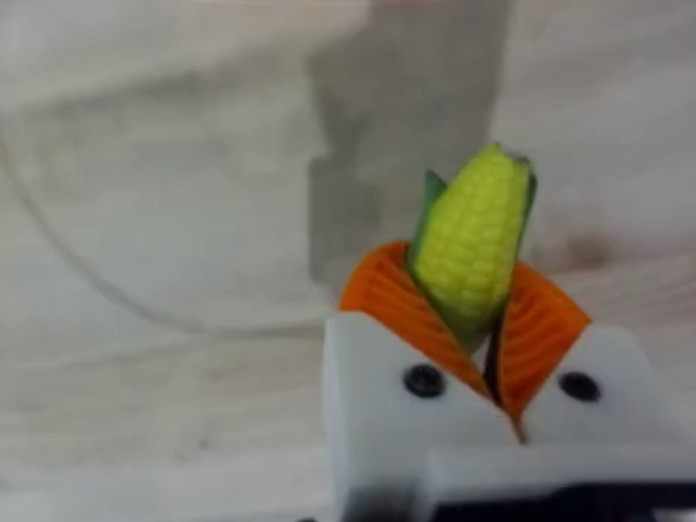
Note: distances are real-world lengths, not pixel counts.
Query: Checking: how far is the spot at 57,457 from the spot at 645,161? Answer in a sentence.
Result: Measured in 3D, the distance from the spot at 57,457 to the spot at 645,161 is 14.8in.
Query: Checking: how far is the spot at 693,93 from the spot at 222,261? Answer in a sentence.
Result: Measured in 3D, the distance from the spot at 693,93 to the spot at 222,261 is 9.6in.
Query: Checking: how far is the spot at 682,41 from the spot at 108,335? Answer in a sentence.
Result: Measured in 3D, the distance from the spot at 682,41 to the spot at 108,335 is 12.8in.
